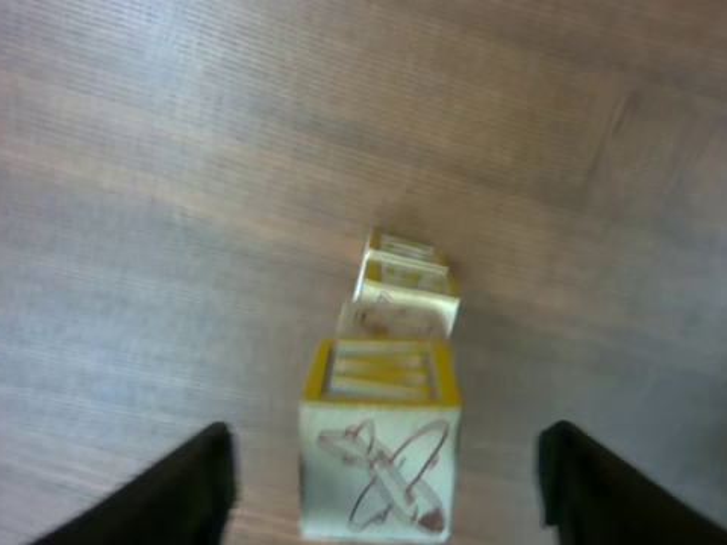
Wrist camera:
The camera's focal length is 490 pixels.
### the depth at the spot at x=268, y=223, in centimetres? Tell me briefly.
20.2 cm or so.

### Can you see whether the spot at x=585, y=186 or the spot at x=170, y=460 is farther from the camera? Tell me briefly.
That's the spot at x=585, y=186.

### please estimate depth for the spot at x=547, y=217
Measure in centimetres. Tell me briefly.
Somewhere near 19.6 cm.

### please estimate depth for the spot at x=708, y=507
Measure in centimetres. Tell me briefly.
Estimated at 23.5 cm.

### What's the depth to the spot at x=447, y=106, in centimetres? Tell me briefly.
About 18.5 cm from the camera.

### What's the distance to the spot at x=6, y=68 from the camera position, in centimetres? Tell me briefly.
18.9 cm or so.

